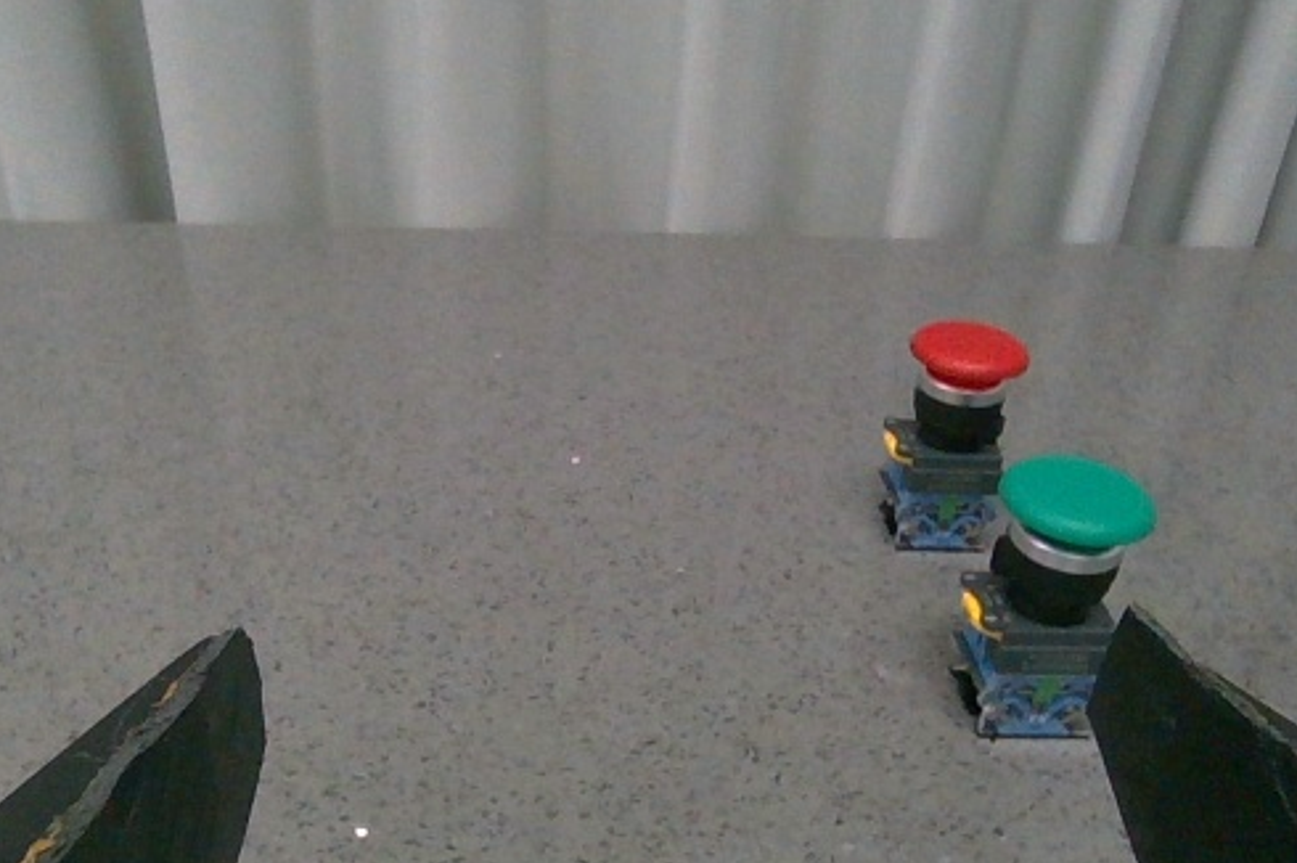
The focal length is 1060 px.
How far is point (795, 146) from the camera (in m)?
0.667
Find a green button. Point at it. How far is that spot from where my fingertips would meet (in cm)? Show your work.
Where the fingertips would meet: at (672, 625), depth ~ 10.2 cm
Green button: at (1081, 504), depth ~ 26.4 cm
Ahead = object depth - fingertip depth = 26.4 - 10.2 = 16.2 cm
Right of the fingertips ~ 11.9 cm
Down from the fingertips ~ -0.1 cm
Straight-line distance = sqrt(ahead**2 + right**2 + down**2) = sqrt(16.2**2 + 11.9**2 + (-0.1)**2) = 20.1 cm
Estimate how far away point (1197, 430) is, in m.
0.458
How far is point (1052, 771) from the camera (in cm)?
28.7
